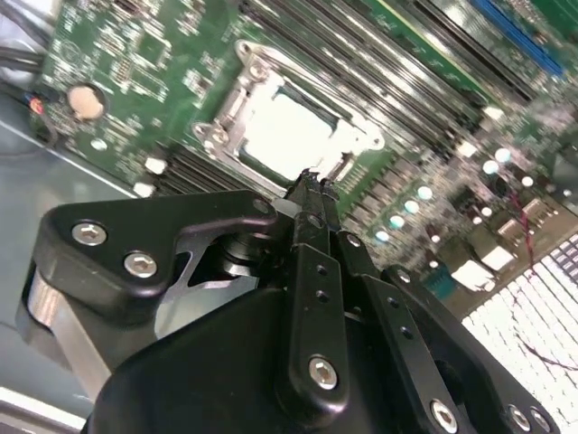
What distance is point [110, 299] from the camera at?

6.5 cm from the camera.

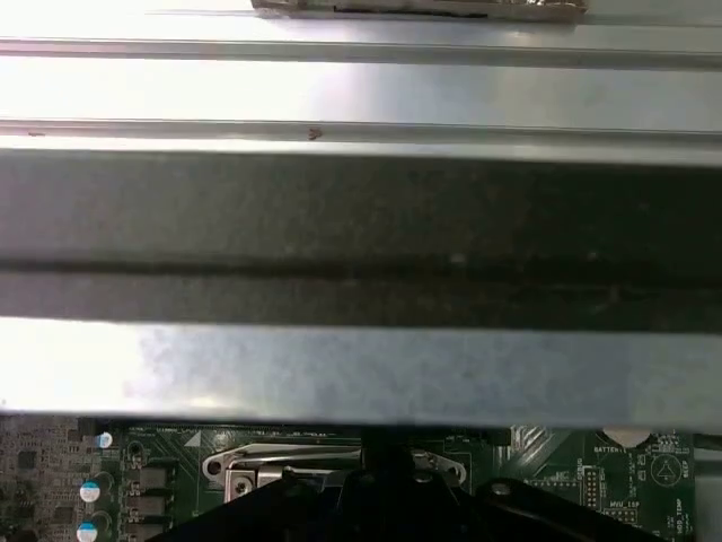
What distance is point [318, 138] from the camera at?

21.6 cm from the camera.

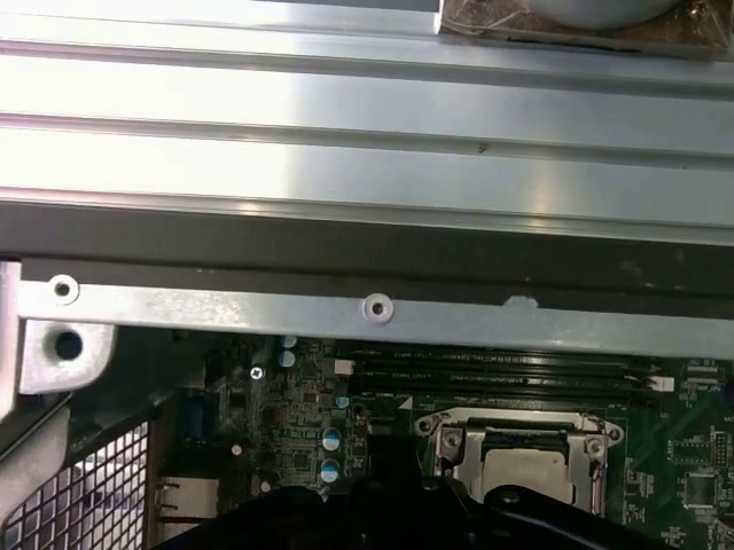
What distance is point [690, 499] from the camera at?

22.2 cm from the camera.

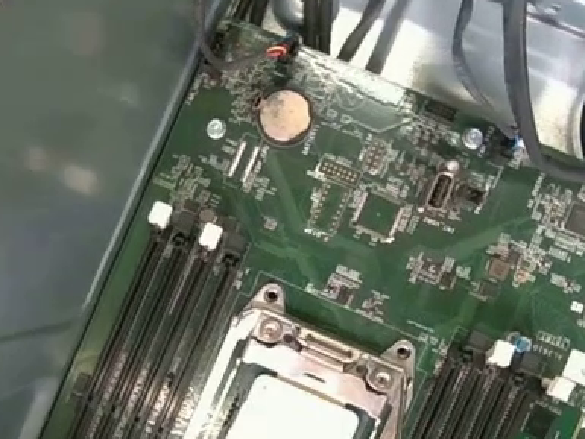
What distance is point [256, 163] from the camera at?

24.0 cm from the camera.

